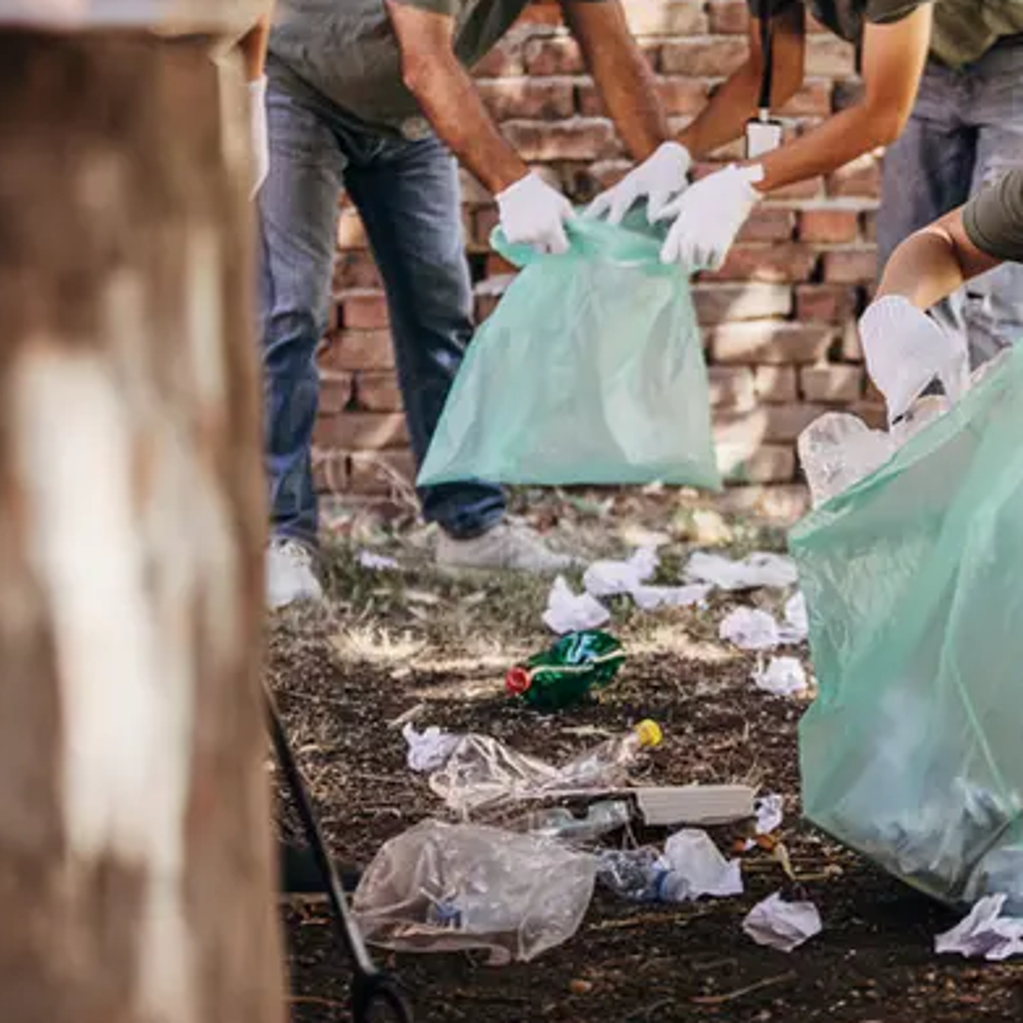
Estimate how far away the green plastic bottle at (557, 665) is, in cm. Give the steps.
Edges: (521, 702), (618, 638)
Real span ≈ 17.1 cm
Apparent span = √((618 − 521)² + (702 − 638)²) = 116 px
Focal length ≈ 1930 px
Depth = focal length × real span ÷ apparent span = 1930 × 17.1 ÷ 116 = 284.5 cm
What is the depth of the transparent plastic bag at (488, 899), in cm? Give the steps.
Edges: (360, 879), (589, 905)
Real span ≈ 22.9 cm
Apparent span = √((589 − 360)² + (905 − 879)²) = 230 px
Depth = focal length × real span ÷ apparent span = 1930 × 22.9 ÷ 230 = 192.2 cm
